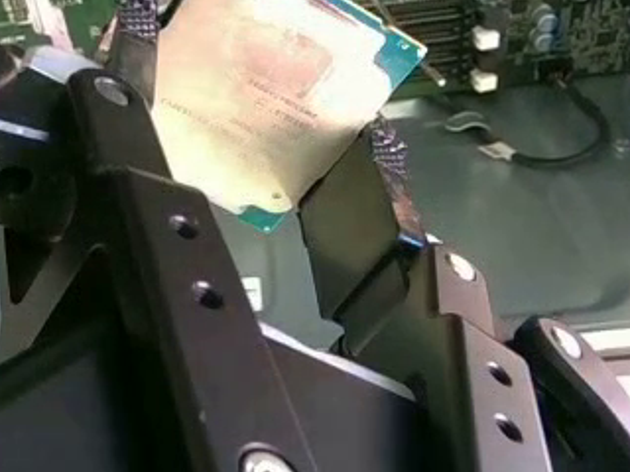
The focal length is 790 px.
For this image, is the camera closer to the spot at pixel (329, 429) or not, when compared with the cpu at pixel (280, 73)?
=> yes
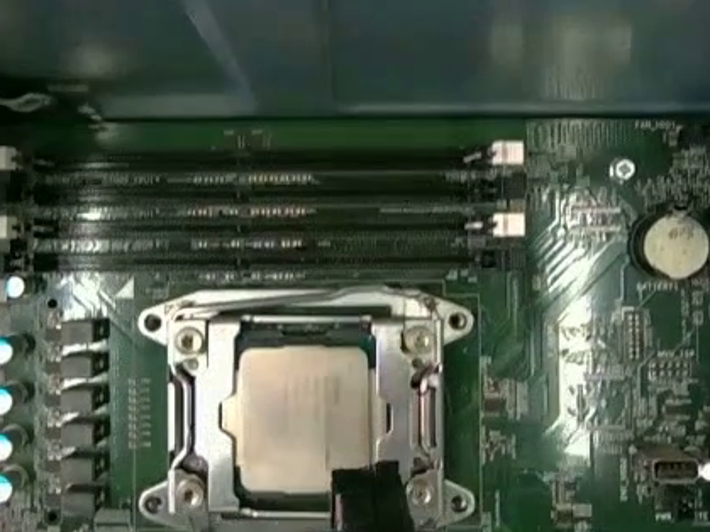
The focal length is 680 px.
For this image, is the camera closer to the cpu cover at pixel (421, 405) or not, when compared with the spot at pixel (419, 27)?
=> no
